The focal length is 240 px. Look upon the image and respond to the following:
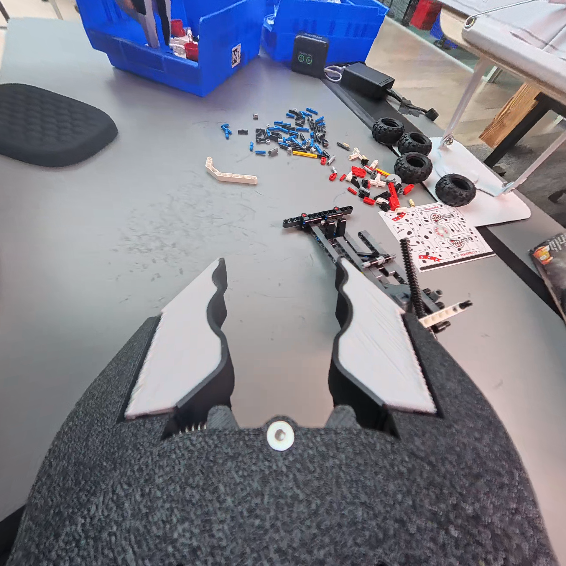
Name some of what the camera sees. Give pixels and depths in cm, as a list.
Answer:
- booklet [551, 266]: 30.6 cm
- bent white beam [229, 176]: 32.4 cm
- grey table [122, 229]: 26.5 cm
- sticker sheet [434, 235]: 33.3 cm

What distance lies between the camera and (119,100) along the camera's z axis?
0.39 m

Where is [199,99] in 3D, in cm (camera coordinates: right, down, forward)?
(-15.0, -33.0, 42.8)

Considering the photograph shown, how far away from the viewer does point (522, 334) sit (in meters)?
0.27

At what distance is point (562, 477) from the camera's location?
20.1 cm

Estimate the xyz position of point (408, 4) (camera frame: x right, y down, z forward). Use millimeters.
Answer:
(1912, -4254, 3628)

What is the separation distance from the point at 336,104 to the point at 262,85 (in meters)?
0.16

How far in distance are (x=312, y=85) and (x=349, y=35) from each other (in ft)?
0.61

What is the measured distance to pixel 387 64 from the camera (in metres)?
2.68

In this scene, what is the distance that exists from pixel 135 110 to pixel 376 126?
0.41m

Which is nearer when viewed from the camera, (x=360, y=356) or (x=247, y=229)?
(x=360, y=356)

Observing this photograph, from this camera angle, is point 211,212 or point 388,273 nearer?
point 388,273

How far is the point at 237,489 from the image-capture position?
44 mm

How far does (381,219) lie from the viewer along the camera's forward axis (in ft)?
1.10

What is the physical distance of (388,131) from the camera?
1.368 ft

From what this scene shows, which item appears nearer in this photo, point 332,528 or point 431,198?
point 332,528

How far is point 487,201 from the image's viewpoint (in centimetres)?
38.8

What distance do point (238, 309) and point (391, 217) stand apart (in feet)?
0.84
